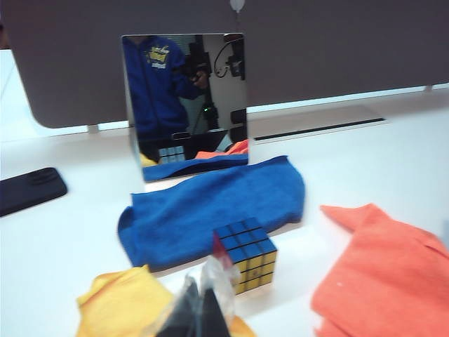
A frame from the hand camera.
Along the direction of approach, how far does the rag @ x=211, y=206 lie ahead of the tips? 33.6cm.
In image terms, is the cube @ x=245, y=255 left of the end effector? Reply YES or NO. NO.
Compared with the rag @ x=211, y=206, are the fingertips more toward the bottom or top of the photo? Bottom.
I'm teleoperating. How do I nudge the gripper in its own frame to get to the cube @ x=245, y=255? Right by 2.4cm, down by 17.2cm and forward by 19.6cm.
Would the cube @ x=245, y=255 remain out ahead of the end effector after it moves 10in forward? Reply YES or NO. NO.
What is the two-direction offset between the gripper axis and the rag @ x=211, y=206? Left by 2.3cm and down by 20.8cm.
